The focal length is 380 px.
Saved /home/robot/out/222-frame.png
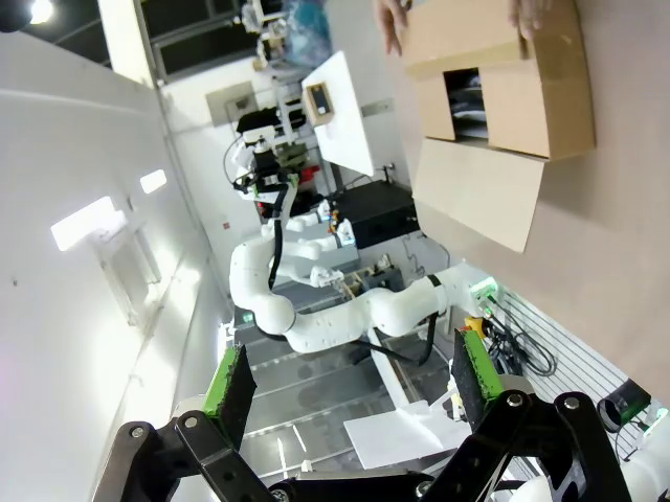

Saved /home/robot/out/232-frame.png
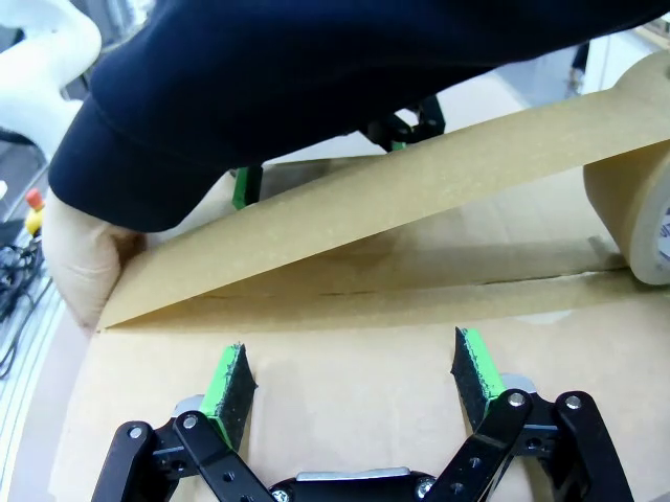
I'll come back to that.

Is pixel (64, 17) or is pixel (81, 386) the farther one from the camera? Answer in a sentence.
Pixel (64, 17) is the farther one.
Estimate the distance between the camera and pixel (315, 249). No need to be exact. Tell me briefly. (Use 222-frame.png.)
Roughly 298 cm.
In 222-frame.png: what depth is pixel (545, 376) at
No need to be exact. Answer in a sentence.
The camera is 94 cm from pixel (545, 376).
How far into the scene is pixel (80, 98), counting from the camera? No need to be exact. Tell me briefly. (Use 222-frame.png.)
Looks like 277 cm.
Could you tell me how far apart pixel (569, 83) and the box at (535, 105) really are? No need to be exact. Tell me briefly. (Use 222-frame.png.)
Approximately 6 cm.
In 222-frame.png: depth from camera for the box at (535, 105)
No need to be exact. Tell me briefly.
Somewhere near 39 cm.
